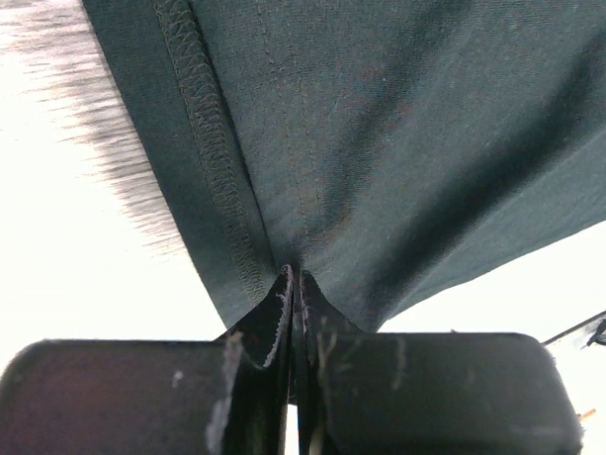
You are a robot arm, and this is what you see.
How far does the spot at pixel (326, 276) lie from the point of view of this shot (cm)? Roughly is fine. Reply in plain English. The spot at pixel (326, 276) lies at roughly 17 cm from the camera.
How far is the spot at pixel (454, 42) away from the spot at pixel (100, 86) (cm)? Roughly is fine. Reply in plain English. The actual distance between the spot at pixel (454, 42) and the spot at pixel (100, 86) is close to 10 cm.
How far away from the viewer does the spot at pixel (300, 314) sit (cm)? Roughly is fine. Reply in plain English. The distance between the lens and the spot at pixel (300, 314) is 10 cm.
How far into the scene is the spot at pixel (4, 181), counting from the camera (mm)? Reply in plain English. The estimated depth of the spot at pixel (4, 181) from the camera is 93 mm.
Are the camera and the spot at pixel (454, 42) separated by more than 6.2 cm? Yes.
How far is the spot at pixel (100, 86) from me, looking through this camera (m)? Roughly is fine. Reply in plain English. In this image, the depth of the spot at pixel (100, 86) is roughly 0.09 m.
